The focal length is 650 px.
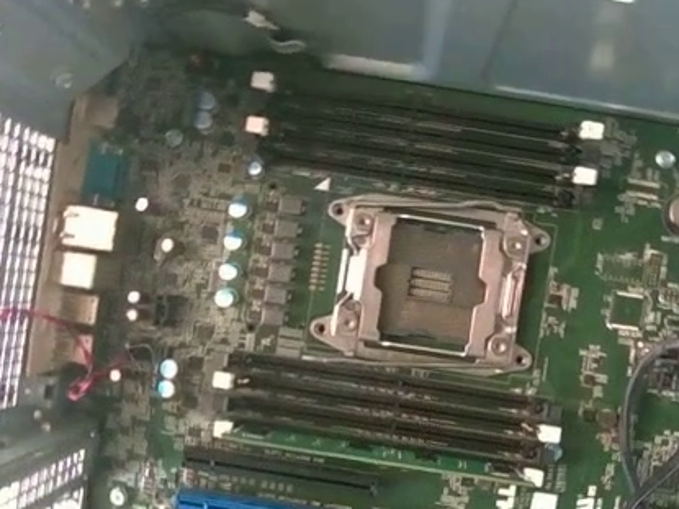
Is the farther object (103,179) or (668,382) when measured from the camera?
(103,179)

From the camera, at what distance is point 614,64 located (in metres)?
0.249

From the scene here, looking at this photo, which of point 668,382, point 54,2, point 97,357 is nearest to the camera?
point 54,2

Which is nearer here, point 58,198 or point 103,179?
point 58,198

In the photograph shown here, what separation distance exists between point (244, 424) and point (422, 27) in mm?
186

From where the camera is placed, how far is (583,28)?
8.84 inches

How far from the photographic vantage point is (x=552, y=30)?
23.0cm

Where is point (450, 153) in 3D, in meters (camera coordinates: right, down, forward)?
(0.052, -0.047, 0.301)

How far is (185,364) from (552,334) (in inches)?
6.81

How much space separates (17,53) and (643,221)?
26.2 cm

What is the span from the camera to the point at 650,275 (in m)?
0.290

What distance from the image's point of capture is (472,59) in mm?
271

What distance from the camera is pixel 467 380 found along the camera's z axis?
0.295 meters

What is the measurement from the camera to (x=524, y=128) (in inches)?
11.69

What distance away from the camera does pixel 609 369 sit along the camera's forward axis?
0.289m

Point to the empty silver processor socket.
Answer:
(432,282)

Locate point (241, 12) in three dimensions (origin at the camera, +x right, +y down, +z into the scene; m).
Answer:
(-0.038, -0.095, 0.264)

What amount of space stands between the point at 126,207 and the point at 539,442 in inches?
8.68
